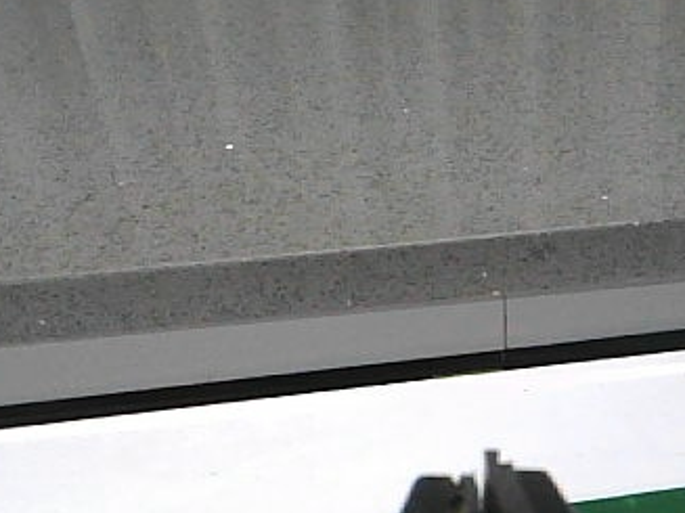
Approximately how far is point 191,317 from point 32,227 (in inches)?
4.51

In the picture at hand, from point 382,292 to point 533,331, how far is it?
0.099 meters

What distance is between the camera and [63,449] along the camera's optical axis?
1.985ft

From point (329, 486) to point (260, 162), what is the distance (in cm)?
23.1

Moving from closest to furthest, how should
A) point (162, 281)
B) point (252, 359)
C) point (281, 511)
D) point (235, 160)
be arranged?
1. point (281, 511)
2. point (162, 281)
3. point (252, 359)
4. point (235, 160)

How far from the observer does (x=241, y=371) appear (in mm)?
623

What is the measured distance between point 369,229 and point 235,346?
0.348 feet

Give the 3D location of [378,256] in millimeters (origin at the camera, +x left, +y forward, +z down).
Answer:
(-20, 572, 0)

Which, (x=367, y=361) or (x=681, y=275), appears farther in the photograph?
(x=367, y=361)

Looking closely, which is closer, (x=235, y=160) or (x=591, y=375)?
(x=591, y=375)

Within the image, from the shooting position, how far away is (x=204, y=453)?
0.586 meters

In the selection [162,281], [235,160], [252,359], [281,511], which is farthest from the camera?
[235,160]

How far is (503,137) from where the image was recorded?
67.5 centimetres

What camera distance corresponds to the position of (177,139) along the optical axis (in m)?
0.725

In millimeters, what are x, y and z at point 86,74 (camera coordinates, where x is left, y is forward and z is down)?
(198, 853, -142)

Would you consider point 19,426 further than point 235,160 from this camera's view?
No

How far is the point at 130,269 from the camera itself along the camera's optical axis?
1.901 feet

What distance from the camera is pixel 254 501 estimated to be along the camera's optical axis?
0.547 m

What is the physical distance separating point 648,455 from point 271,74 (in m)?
0.435

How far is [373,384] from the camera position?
62.6 cm

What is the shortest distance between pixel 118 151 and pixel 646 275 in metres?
0.360

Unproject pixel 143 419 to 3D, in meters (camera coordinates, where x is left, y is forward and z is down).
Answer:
(0.116, 0.621, 0.096)

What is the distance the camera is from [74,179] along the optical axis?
2.246 feet
